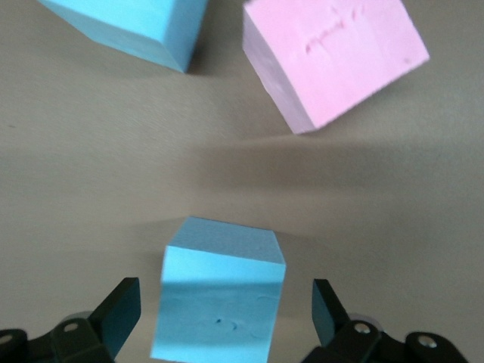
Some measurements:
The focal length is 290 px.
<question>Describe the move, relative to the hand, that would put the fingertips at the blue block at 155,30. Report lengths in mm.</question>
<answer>left 29, up 133, back 25</answer>
